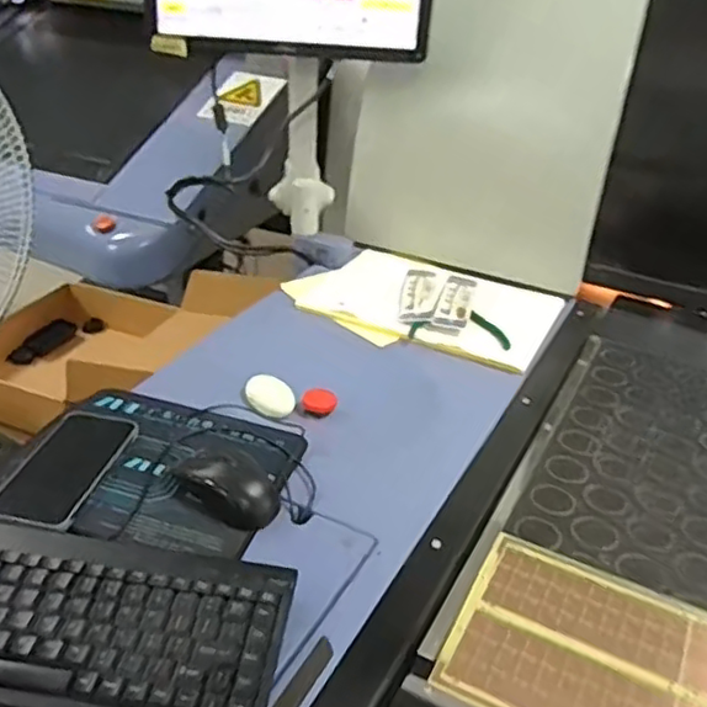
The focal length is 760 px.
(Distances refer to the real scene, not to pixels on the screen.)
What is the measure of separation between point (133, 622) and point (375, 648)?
0.176m

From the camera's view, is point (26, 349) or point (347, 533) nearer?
point (347, 533)

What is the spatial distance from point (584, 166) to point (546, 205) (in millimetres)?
74

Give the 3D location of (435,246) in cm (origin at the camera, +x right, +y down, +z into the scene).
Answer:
(12.8, -16.5, 123.5)

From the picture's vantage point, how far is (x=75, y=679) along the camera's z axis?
47.6cm

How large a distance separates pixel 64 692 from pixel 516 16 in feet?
3.324

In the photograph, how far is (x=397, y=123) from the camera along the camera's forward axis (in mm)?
1199

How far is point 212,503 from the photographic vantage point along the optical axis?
673 millimetres

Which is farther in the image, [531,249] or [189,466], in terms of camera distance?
[531,249]

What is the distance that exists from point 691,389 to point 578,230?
0.302 metres

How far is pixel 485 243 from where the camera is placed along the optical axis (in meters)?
1.203

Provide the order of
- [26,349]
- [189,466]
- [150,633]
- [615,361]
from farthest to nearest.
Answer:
[26,349], [615,361], [189,466], [150,633]

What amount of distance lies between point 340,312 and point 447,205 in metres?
0.293

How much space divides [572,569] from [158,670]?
34.9cm

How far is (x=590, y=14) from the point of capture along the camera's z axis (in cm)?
106.4

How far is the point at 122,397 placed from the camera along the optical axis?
0.819 meters

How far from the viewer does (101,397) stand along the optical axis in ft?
2.688

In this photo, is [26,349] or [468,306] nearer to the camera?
[468,306]

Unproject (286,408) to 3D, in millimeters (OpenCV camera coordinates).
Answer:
(-78, 65, 864)

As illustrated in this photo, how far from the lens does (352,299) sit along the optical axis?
3.510 ft

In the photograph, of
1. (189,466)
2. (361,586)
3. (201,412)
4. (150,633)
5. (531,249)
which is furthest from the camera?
(531,249)

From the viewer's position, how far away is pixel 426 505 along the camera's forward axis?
2.302 ft

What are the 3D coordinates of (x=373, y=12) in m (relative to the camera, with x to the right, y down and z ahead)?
(0.024, -0.445, 1.039)
